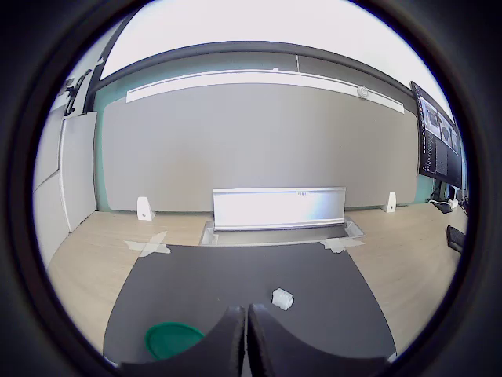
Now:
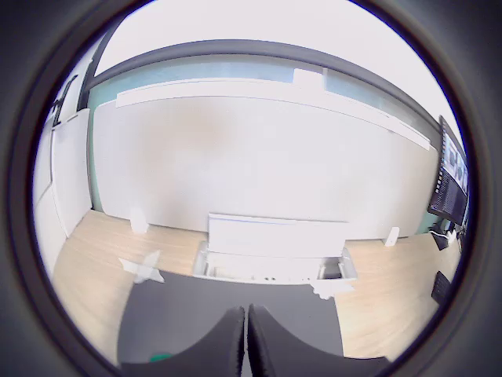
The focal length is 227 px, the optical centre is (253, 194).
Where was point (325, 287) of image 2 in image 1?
[336, 244]
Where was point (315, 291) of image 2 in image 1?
[326, 247]
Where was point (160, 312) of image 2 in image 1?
[165, 280]
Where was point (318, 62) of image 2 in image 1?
[292, 51]
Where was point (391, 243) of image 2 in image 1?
[391, 210]
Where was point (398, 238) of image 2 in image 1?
[397, 205]
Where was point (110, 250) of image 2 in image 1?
[116, 235]
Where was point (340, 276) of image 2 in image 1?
[347, 236]
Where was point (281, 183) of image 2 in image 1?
[275, 152]
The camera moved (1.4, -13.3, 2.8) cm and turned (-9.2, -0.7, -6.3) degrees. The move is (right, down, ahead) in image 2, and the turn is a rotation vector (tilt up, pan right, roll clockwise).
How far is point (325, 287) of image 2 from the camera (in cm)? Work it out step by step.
In image 1: (336, 244)
Lens distortion: too large to triangulate
Depth by eye: about 37.5 cm
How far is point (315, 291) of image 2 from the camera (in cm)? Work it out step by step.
In image 1: (326, 247)
Lens distortion: too large to triangulate
Depth by eye: about 36.8 cm
